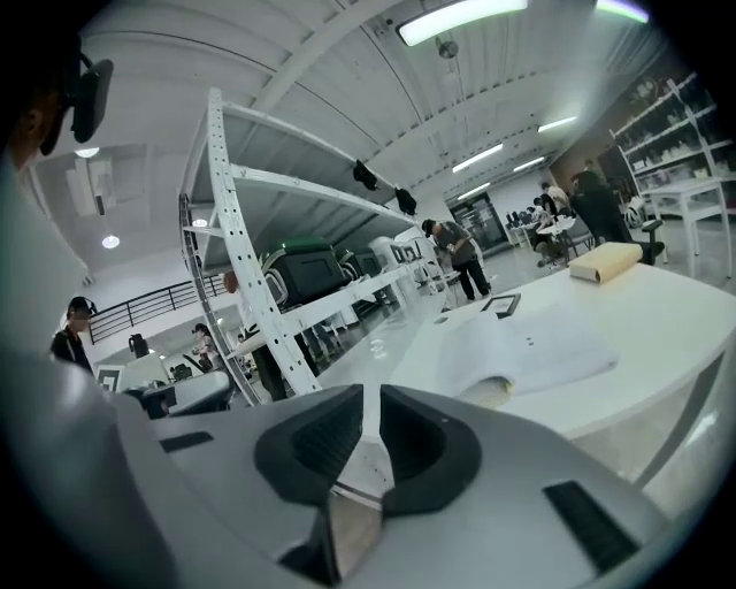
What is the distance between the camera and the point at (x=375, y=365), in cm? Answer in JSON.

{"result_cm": 79.7}

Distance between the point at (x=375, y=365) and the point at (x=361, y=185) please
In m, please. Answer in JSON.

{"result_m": 1.392}

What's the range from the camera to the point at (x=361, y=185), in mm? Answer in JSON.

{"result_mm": 1328}

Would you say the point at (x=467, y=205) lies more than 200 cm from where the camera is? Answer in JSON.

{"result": true}

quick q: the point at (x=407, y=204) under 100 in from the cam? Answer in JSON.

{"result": true}

